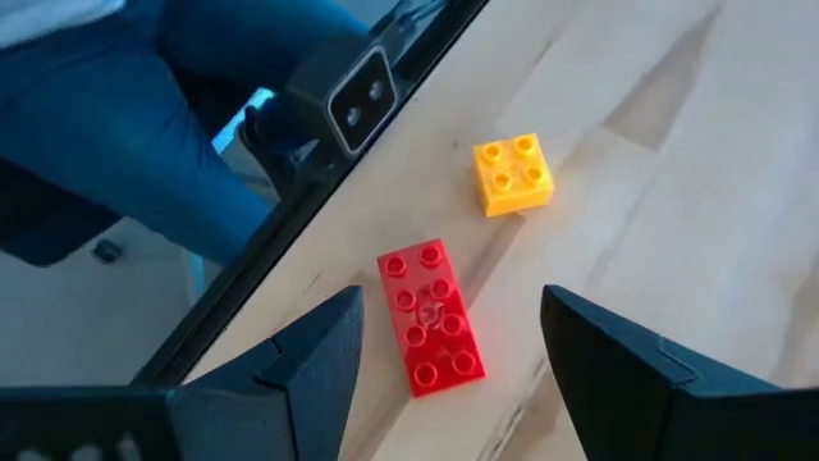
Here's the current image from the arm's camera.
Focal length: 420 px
Hey, is the hand aimed at the yellow block at (512, 176) to within about 2 centimetres? nope
In end-effector terms, how much left/right and up/down until the tool tip points at the red block at (431, 318) (centimeters)? 0.5 centimetres left and 4.1 centimetres down should do it.
How much approach distance remains between the fingertips and the yellow block at (512, 176) (centimeters)? Looks like 10.0 centimetres.
Tell me how far into the scene the red block at (431, 318) sits, measured from the camera. Answer in centimeters. It's 17.8 centimetres away.
